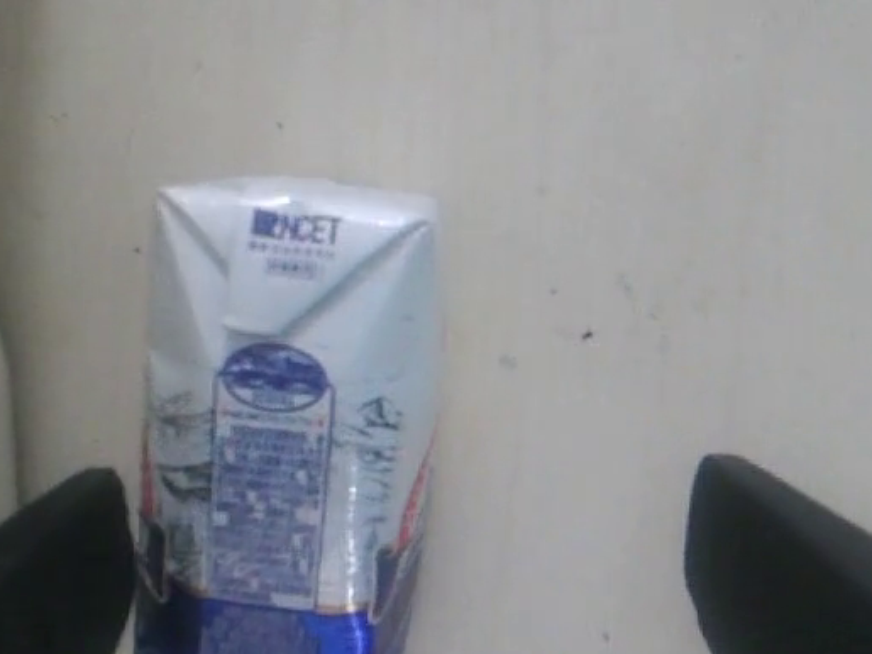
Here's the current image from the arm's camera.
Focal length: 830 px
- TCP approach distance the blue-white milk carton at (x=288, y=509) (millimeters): 12
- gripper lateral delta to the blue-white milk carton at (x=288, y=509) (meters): left: 0.02
